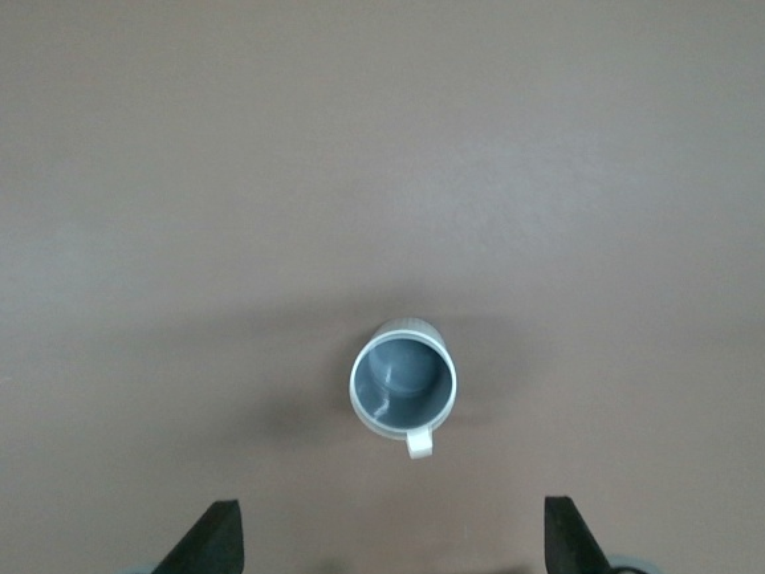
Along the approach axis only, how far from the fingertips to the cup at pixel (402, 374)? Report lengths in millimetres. 317
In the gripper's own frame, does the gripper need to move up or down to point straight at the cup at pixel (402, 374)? down
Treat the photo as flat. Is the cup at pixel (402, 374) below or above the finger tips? Above.
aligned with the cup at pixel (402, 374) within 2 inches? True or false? True.
